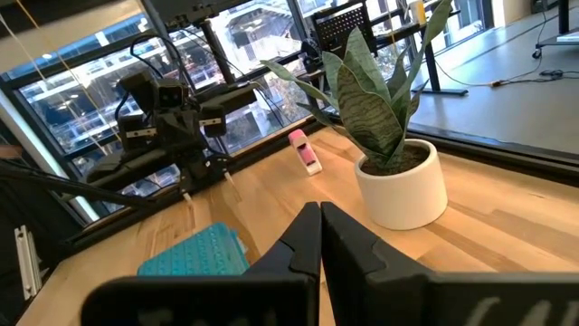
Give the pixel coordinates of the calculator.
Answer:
(322, 236)

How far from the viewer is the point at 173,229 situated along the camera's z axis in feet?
1.93

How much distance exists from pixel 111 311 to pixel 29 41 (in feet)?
12.00

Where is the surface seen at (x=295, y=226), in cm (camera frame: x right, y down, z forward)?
(0.0, 1.8, 8.2)

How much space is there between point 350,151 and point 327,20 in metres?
2.06

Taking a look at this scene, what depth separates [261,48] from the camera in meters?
3.35

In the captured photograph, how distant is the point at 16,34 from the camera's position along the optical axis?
2.56m

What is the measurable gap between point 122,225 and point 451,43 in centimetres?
466.8

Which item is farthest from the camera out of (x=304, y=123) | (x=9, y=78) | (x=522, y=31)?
(x=522, y=31)

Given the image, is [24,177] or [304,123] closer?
[24,177]

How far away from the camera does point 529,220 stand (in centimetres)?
29.3

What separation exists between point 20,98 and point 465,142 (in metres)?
3.59

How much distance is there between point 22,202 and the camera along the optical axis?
61.2 centimetres

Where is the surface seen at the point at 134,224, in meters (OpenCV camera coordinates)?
(-0.384, 0.145, 0.698)

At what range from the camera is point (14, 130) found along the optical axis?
2575 millimetres

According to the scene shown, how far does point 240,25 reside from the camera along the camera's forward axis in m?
3.23

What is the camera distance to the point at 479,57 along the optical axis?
360.1 cm

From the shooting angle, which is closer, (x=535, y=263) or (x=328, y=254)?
(x=328, y=254)
